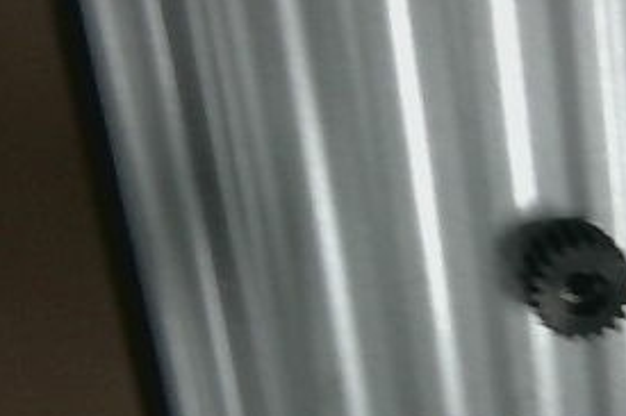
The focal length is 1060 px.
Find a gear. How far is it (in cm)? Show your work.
Pixel: (577, 278)
Endpoints: (577, 219), (577, 335)
Apparent size = 335 − 219 = 116 px
True size ≈ 2.3 cm
Distance from the camera = focal length × true size ÷ apparent size = 1060 × 2.3 ÷ 116 = 21.0 cm
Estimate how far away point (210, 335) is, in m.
0.212
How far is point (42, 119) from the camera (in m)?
0.202
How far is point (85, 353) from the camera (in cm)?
21.5
